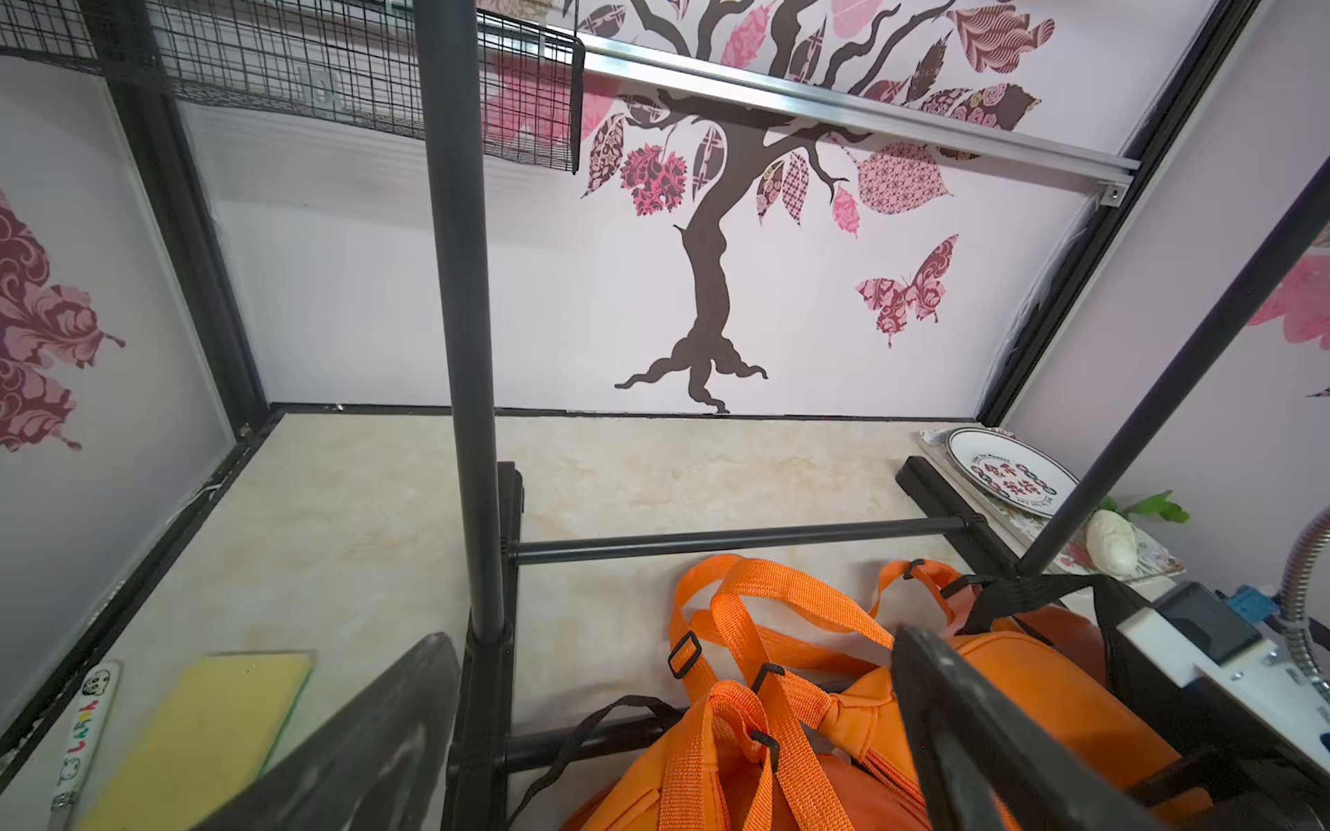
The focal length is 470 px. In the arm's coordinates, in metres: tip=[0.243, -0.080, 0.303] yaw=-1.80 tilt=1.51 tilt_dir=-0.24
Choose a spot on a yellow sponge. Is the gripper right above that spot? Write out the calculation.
Yellow sponge: at (208, 719)
Where the gripper would land: below the picture
Offset right in the picture: about -0.257 m
Offset up in the picture: about 0.103 m
Picture right, in the arm's axes = (cos(yaw), sin(yaw)) = (cos(-1.80), sin(-1.80)) = (-0.227, -0.974)
Picture up, in the arm's axes = (-sin(yaw), cos(yaw)) = (0.974, -0.227)
Move = offset right * picture right + offset up * picture up = -0.257 * (-0.227, -0.974) + 0.103 * (0.974, -0.227) = (0.159, 0.227) m
Target = tip + move = (0.243, -0.080) + (0.159, 0.227) = (0.402, 0.147) m
Distance to move = sqrt(0.159^2 + 0.227^2) = 0.277 m
Lined up (within 0.02 m)? 0.277 >= 0.02, so no
